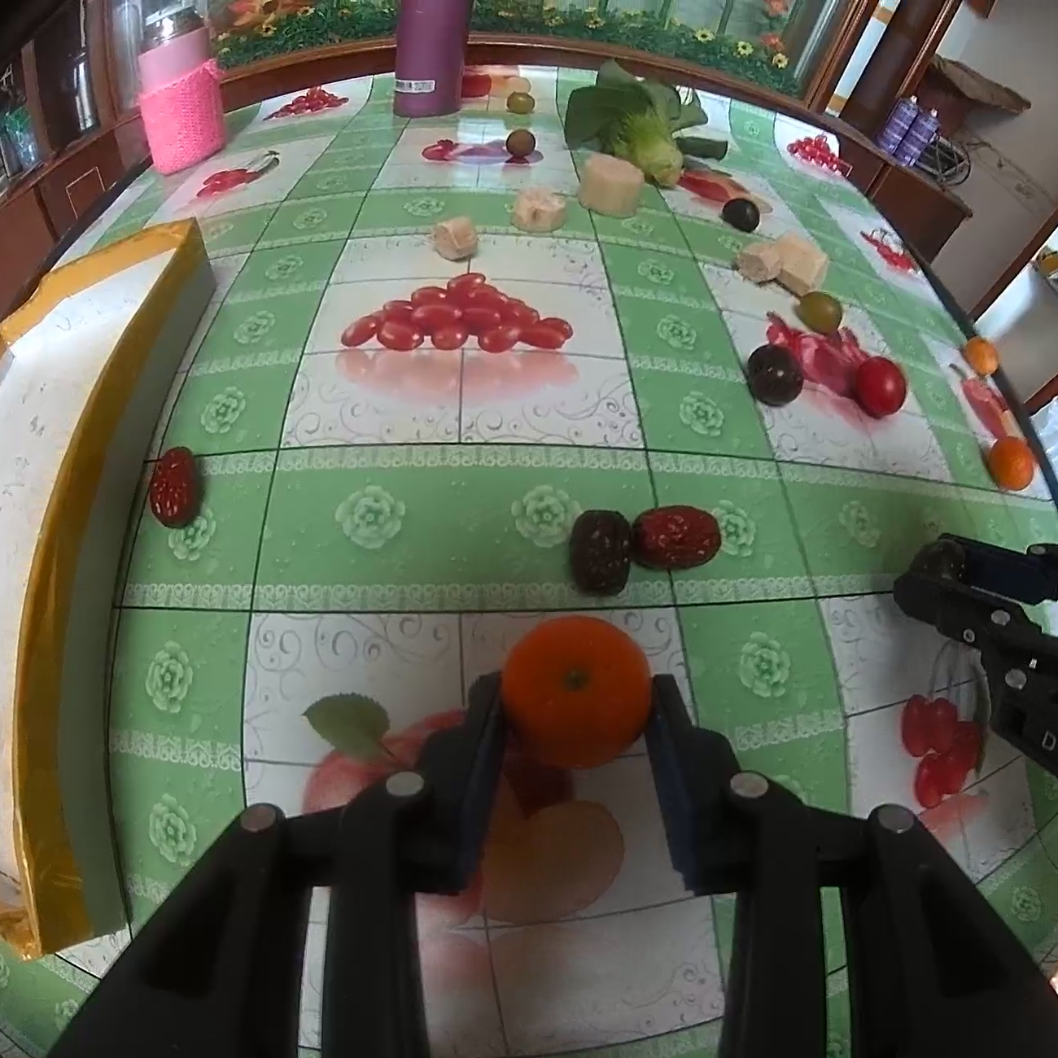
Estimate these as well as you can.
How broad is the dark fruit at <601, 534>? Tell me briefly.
The estimated width of the dark fruit at <601, 534> is 1.8 cm.

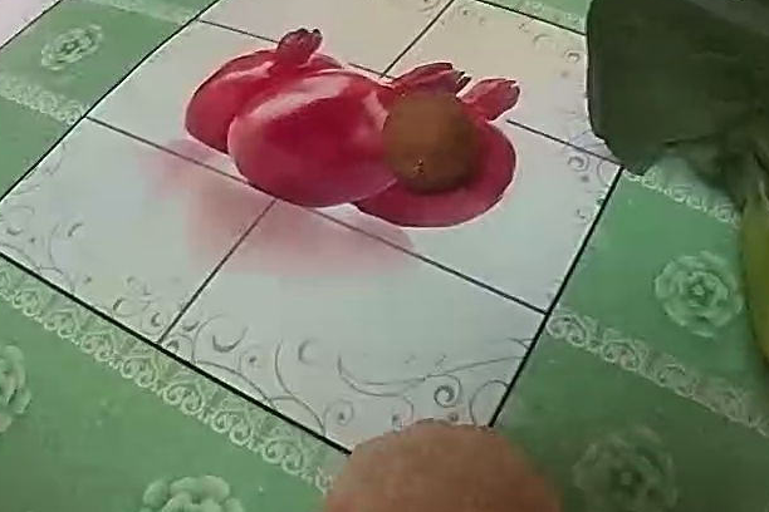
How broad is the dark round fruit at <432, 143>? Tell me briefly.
The estimated width of the dark round fruit at <432, 143> is 2.2 cm.

